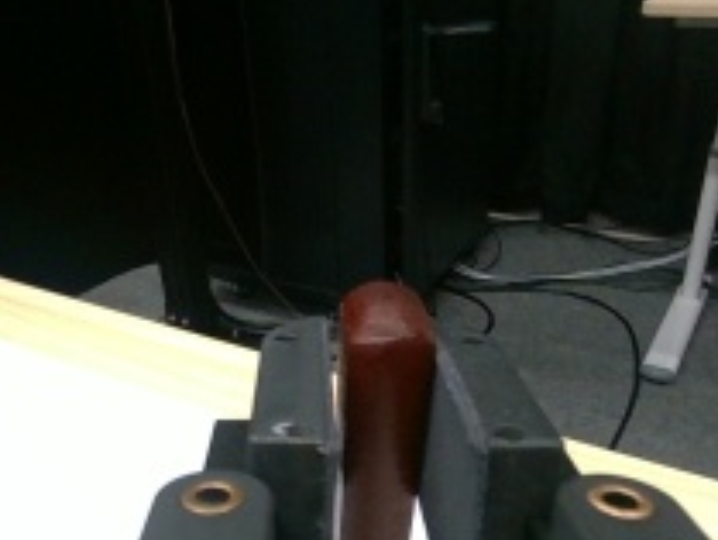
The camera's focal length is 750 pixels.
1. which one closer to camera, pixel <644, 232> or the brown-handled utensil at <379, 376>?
the brown-handled utensil at <379, 376>
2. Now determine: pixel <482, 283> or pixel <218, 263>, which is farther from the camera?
pixel <482, 283>
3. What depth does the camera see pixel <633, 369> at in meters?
around 1.69 m
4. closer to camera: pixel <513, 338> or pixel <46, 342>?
pixel <46, 342>
